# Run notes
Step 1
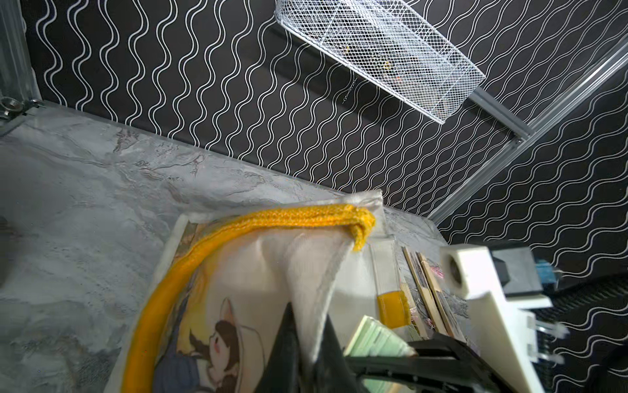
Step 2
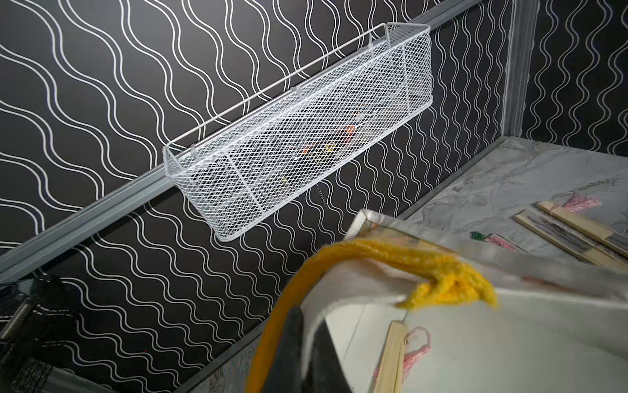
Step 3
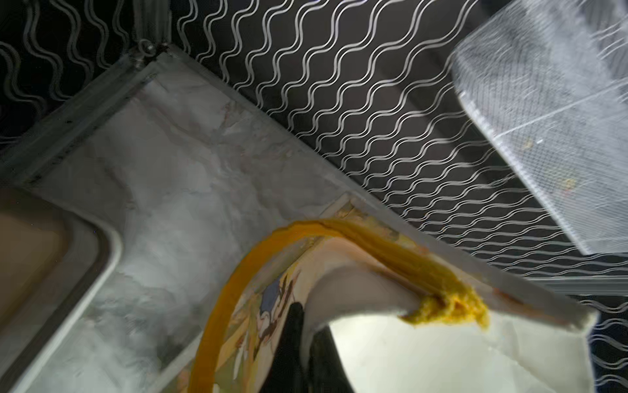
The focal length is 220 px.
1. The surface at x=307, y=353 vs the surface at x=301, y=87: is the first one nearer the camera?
yes
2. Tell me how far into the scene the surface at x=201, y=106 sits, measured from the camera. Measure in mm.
I'd estimate 386 mm.
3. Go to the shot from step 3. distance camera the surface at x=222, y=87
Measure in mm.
Roughly 421 mm from the viewpoint.
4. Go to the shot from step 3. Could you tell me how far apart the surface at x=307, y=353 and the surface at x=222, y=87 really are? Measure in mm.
roughly 452 mm
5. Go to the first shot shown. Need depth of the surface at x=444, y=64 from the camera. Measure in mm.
It's about 386 mm away.
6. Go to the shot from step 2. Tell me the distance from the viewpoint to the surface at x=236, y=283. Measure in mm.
About 473 mm from the camera.
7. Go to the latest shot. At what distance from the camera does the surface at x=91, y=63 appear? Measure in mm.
Estimated at 317 mm.
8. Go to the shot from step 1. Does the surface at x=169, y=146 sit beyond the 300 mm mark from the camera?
yes
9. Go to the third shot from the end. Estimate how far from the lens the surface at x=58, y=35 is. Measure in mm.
Approximately 365 mm.
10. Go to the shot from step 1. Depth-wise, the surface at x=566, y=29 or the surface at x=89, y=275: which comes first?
It looks like the surface at x=89, y=275 is nearer.
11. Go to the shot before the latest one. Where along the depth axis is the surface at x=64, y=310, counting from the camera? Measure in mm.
339 mm.
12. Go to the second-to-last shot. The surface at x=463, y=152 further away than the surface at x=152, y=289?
yes
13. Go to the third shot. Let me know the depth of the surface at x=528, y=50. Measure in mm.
The surface at x=528, y=50 sits about 191 mm away.
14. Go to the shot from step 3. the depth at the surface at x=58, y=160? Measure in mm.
It's roughly 267 mm from the lens.
